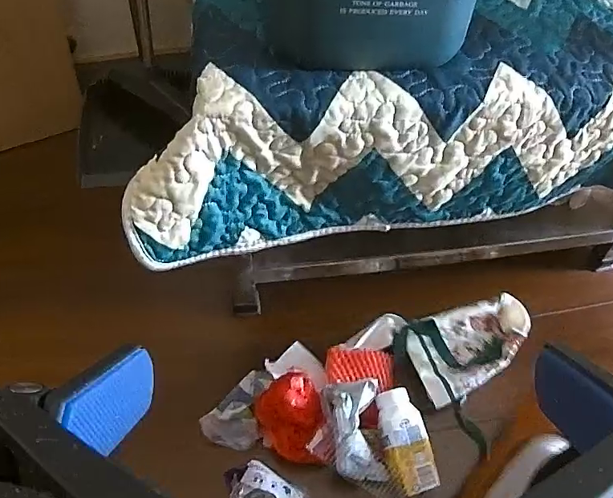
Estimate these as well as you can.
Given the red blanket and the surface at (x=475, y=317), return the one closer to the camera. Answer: Red blanket not found.
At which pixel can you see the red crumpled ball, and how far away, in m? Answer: (x=287, y=406), 0.659 meters
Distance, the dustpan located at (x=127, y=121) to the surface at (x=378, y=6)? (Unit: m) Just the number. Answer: 0.599
